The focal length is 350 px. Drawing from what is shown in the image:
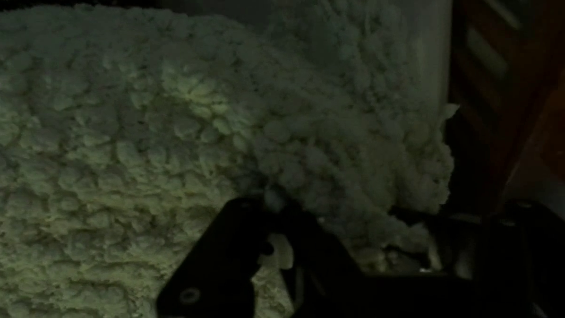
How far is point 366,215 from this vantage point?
0.403ft

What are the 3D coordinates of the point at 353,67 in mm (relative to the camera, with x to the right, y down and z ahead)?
(30, -39, 146)

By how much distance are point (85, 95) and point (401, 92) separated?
12.3 centimetres

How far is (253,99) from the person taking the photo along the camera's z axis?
12.5 centimetres

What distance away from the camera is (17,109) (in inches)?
4.77

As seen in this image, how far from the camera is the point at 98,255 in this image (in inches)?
5.45

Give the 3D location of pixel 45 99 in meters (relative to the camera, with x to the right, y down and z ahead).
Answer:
(-0.083, -0.021, 0.123)

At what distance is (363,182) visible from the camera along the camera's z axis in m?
0.129

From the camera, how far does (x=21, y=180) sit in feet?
0.415

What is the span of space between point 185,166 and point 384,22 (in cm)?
10.2

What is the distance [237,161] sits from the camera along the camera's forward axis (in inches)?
5.09

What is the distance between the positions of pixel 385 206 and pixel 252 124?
0.197 feet

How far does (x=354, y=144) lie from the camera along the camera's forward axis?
0.129 m

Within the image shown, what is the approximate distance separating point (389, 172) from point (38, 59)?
136 mm

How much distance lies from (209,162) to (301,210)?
0.124ft

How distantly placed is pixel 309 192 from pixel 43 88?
101 mm

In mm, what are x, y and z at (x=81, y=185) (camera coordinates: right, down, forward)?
(-73, 10, 127)

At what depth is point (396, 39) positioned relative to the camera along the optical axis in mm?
148
